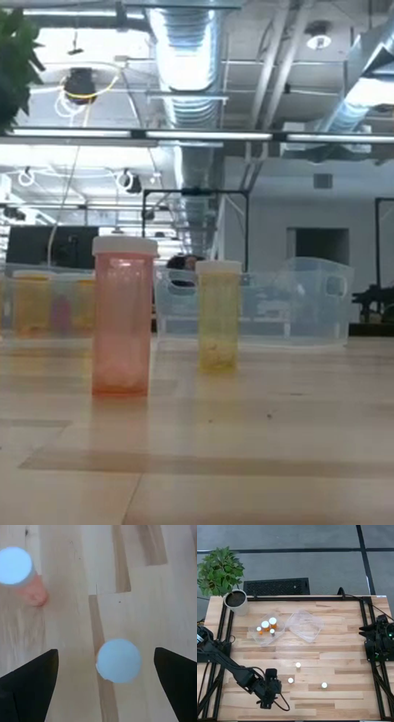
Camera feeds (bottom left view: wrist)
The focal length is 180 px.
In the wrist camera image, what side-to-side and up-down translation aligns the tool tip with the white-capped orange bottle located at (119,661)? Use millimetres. Shift it 8 mm to the right and 0 mm down.
